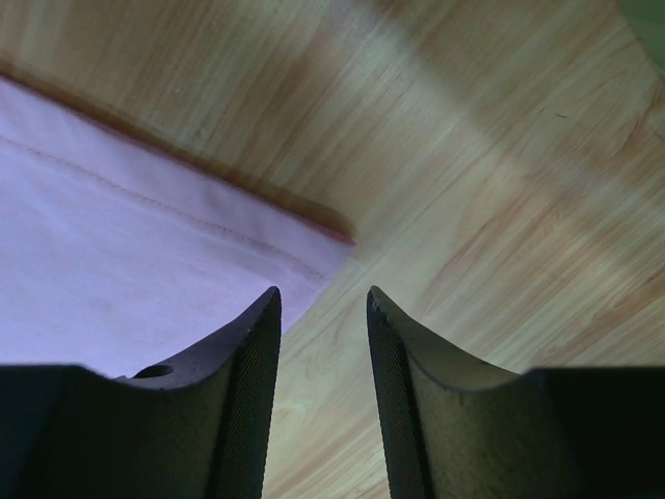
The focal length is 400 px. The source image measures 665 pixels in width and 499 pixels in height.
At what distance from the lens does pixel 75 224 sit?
137 mm

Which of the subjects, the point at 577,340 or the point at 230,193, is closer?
the point at 230,193

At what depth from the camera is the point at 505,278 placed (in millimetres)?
176

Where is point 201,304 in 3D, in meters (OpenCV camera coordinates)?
(-0.052, 0.023, 0.164)

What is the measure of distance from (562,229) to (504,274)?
0.029 meters

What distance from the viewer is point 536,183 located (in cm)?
14.9

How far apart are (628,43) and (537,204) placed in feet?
0.189

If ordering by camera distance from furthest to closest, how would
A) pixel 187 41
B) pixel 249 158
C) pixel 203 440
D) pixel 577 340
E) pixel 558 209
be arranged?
pixel 577 340 > pixel 558 209 > pixel 249 158 > pixel 187 41 > pixel 203 440

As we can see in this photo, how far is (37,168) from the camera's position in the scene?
0.124m

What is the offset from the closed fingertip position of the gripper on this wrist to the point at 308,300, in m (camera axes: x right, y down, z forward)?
(-0.007, 0.002, 0.018)

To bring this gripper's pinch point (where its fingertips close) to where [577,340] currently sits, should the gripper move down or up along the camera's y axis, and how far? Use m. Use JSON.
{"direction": "down", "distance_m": 0.028}

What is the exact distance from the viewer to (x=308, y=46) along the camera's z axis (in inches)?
4.49

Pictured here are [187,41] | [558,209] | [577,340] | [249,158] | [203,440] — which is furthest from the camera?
[577,340]

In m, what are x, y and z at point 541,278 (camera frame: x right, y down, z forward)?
(0.095, 0.014, 0.178)

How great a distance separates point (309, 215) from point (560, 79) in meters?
0.094

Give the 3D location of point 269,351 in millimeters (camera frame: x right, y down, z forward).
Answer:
(-17, 30, 116)

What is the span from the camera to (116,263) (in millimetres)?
148

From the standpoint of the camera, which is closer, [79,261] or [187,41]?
[187,41]

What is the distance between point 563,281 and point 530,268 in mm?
21

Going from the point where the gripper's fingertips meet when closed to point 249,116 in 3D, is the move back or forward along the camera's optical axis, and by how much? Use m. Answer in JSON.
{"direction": "back", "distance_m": 0.025}

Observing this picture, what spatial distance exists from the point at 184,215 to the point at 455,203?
0.098 metres

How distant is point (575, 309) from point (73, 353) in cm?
23.1

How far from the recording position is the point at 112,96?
4.56 inches

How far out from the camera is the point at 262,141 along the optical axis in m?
0.129

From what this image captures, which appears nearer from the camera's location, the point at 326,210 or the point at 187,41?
the point at 187,41

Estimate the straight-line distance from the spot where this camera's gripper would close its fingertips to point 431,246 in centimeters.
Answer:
4.9

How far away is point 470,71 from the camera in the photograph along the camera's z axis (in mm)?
123
